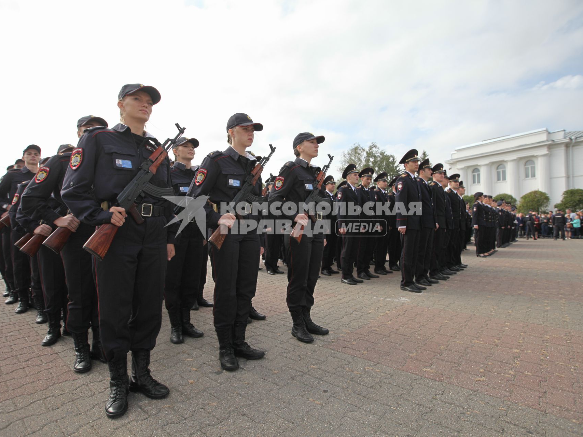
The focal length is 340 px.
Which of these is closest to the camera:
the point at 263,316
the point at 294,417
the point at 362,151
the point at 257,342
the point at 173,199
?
the point at 294,417

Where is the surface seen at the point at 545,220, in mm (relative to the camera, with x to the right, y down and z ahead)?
(20424, 119, 27491)

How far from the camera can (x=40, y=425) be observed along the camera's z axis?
218cm

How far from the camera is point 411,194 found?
658 cm

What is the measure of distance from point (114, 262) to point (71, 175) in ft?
2.27

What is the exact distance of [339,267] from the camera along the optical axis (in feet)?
29.4

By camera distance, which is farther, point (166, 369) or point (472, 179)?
point (472, 179)

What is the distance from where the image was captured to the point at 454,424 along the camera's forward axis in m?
2.18

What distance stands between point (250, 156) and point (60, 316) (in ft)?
9.12

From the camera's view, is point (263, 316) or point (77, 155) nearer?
point (77, 155)

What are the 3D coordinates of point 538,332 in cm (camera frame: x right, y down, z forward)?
(283, 130, 393)

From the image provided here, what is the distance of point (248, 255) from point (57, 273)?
2107mm

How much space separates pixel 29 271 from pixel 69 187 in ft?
12.1

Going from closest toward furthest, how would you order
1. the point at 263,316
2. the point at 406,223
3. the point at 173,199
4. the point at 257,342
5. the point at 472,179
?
the point at 173,199 → the point at 257,342 → the point at 263,316 → the point at 406,223 → the point at 472,179

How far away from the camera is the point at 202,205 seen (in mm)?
3163

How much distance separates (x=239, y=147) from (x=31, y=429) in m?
2.66

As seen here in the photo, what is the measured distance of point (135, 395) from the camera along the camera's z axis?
258 cm

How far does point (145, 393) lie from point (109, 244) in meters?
1.16

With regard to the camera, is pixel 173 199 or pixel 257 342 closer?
pixel 173 199

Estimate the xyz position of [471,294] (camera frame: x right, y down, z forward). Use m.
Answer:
(3.16, 1.33, 6.01)

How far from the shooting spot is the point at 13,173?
18.1ft

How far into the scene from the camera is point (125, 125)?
2625 millimetres

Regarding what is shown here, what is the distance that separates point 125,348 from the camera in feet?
8.18
